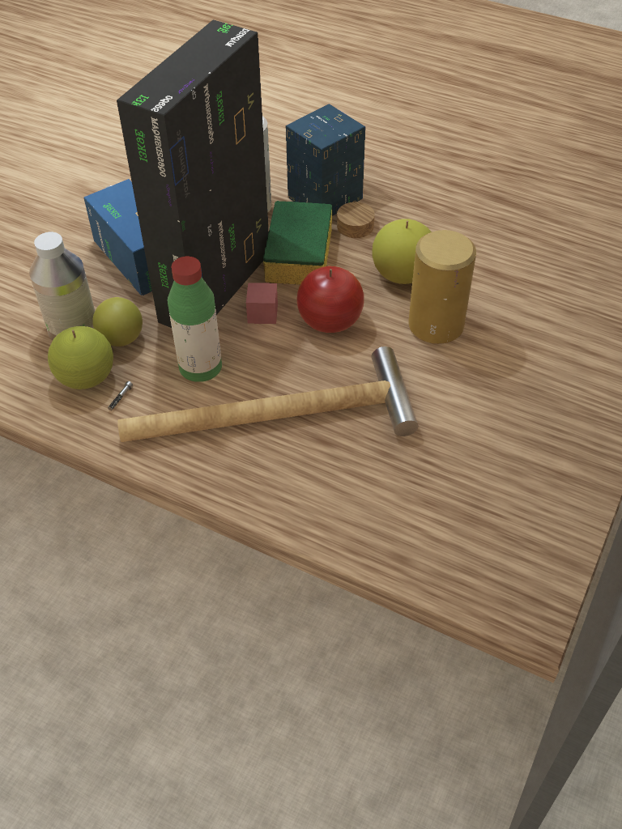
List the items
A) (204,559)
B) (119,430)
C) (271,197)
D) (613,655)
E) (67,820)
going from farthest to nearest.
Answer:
1. (204,559)
2. (67,820)
3. (271,197)
4. (119,430)
5. (613,655)

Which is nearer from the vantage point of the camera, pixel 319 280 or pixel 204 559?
pixel 319 280

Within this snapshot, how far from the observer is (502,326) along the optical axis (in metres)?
1.130

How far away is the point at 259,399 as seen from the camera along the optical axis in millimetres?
1029

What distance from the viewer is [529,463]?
1.001m

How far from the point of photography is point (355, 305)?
3.557ft

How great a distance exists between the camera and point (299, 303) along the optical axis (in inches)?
43.14

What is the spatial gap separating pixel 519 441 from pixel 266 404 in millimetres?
275

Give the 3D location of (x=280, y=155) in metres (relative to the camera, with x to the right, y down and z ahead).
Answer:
(-0.043, -0.369, 1.350)

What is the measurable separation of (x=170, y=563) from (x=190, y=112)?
921 millimetres

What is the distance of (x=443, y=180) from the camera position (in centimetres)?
130.9

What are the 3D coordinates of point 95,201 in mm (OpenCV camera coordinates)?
(-267, -263, 1173)

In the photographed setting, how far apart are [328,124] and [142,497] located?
21.03 inches

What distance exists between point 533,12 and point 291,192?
25.24 inches

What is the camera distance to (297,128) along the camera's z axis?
1.196m

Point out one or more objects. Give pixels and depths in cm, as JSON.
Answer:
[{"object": "bottle", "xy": [60, 286], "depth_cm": 104.5}, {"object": "sponge", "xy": [296, 241], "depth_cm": 117.0}]

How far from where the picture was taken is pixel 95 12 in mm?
1612

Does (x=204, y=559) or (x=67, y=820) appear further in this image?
(x=204, y=559)
